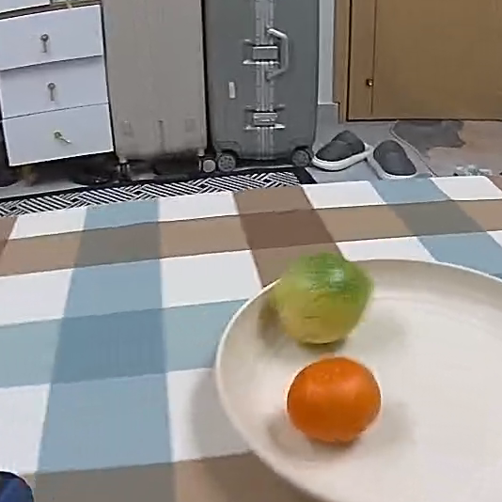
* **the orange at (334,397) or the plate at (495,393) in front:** orange
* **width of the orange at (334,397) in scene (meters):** 0.039
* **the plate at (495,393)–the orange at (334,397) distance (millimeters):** 99
